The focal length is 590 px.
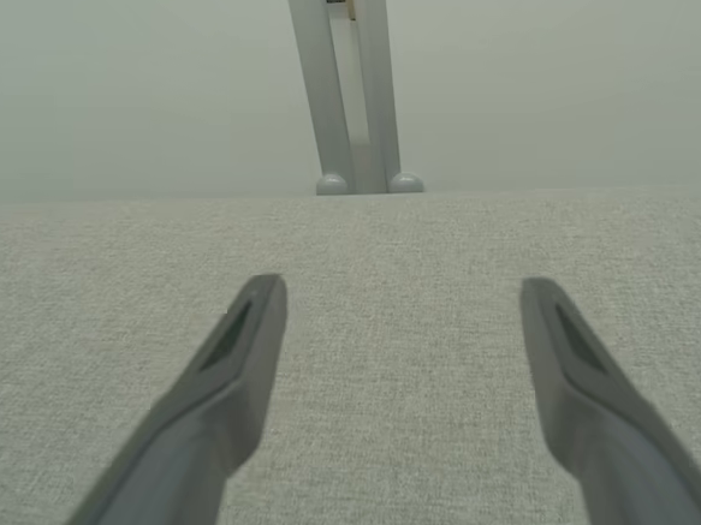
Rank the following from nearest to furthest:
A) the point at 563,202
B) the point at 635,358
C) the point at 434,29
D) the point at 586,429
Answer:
the point at 586,429, the point at 635,358, the point at 563,202, the point at 434,29

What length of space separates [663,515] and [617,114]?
0.611 meters

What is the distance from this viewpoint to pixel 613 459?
0.073 metres

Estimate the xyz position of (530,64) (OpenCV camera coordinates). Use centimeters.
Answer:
(18.3, -20.0, 58.3)

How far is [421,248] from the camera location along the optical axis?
1.051 feet

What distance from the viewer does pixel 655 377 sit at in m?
0.223

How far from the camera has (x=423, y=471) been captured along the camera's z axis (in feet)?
0.669

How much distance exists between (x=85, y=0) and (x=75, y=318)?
1.502ft

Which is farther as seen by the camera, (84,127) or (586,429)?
(84,127)

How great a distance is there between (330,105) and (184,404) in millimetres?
597

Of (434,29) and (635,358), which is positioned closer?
(635,358)

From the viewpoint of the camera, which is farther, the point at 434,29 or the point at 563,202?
the point at 434,29

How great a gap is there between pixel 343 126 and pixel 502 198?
331 mm

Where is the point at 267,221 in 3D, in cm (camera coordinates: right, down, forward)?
(-5.1, -2.6, 37.6)

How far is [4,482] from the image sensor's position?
22.5cm

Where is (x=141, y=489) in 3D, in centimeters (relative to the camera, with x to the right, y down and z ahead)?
(-2.4, 2.7, 7.1)

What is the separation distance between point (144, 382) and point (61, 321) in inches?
3.01

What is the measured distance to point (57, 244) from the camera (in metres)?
0.382

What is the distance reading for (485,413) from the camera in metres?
0.220

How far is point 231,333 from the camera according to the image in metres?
0.096

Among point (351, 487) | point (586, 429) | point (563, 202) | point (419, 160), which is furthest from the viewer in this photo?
point (419, 160)

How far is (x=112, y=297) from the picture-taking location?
316 mm

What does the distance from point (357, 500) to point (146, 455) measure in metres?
0.138
